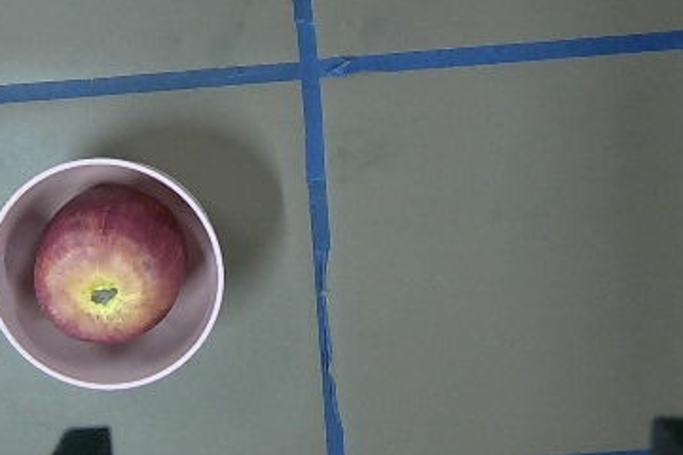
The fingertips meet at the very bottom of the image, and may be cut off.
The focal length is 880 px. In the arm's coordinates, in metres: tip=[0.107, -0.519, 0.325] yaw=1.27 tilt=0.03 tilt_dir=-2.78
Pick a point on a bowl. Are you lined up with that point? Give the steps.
Bowl: at (90, 364)
Spot straight below the gripper: (348, 182)
Gap right in the picture ≈ -0.137 m
Gap up in the picture ≈ -0.089 m
Picture right, in the arm's axes = (cos(yaw), sin(yaw)) = (cos(1.27), sin(1.27)) = (0.296, 0.955)
Picture up, in the arm's axes = (-sin(yaw), cos(yaw)) = (-0.955, 0.296)
Move = gap right · picture right + gap up · picture up = -0.137 · (0.296, 0.955) + (-0.089) · (-0.955, 0.296) = (0.044, -0.157) m
New position = tip + move = (0.107, -0.519) + (0.044, -0.157) = (0.151, -0.676) m
Length of the move = √(0.044² + (-0.157)²) = 0.163 m
Lined up (within 0.02 m)? 0.163 ≥ 0.02, so no
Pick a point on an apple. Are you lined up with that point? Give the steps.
Apple: at (110, 247)
Spot straight below the gripper: (348, 182)
Gap right in the picture ≈ -0.117 m
Gap up in the picture ≈ -0.022 m
Picture right, in the arm's axes = (cos(yaw), sin(yaw)) = (cos(1.27), sin(1.27)) = (0.296, 0.955)
Picture up, in the arm's axes = (-sin(yaw), cos(yaw)) = (-0.955, 0.296)
Move = gap right · picture right + gap up · picture up = -0.117 · (0.296, 0.955) + (-0.022) · (-0.955, 0.296) = (-0.014, -0.118) m
New position = tip + move = (0.107, -0.519) + (-0.014, -0.118) = (0.093, -0.637) m
Length of the move = √((-0.014)² + (-0.118)²) = 0.119 m
Lined up (within 0.02 m)? 0.119 ≥ 0.02, so no
